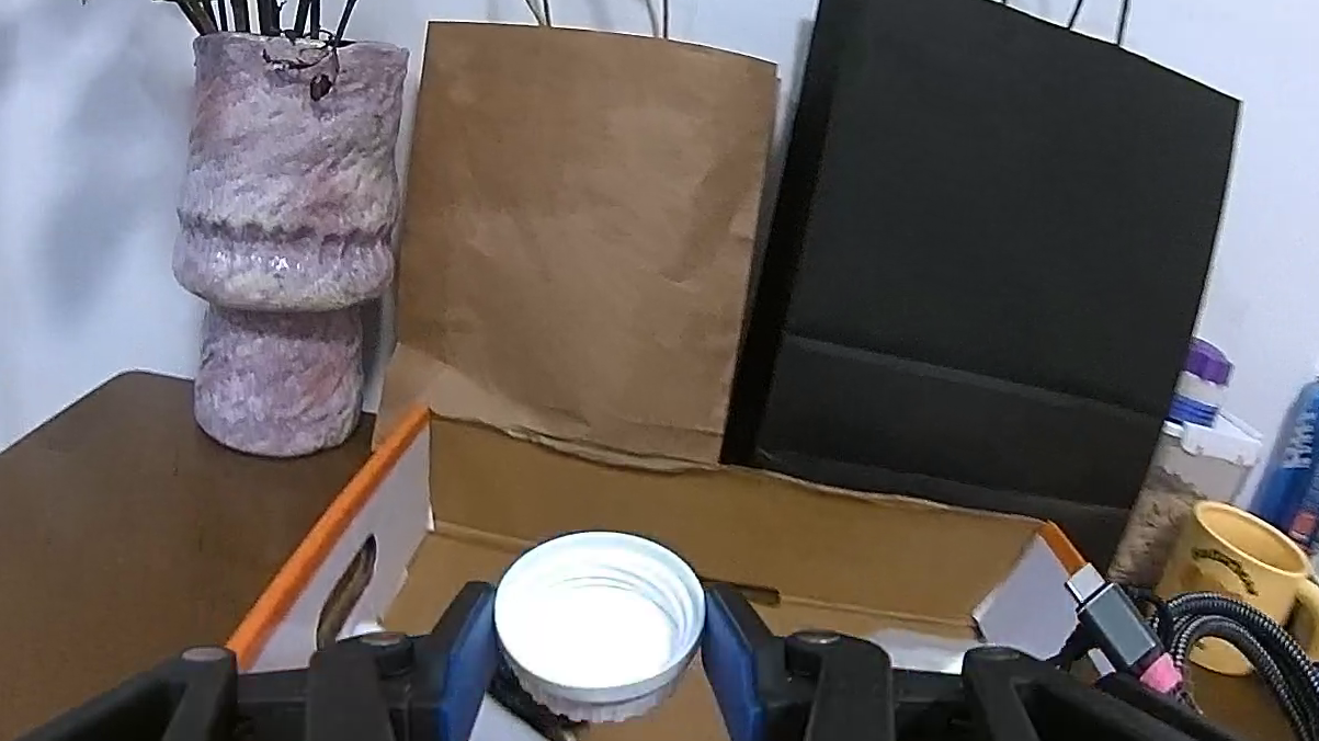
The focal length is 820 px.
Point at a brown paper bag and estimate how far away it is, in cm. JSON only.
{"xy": [586, 177], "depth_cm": 44.6}
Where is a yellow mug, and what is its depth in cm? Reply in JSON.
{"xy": [1231, 553], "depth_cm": 37.5}
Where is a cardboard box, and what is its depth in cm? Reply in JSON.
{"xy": [445, 503], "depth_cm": 41.0}
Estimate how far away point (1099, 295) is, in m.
0.396
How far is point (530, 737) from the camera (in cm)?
26.1
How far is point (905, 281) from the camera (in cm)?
40.5
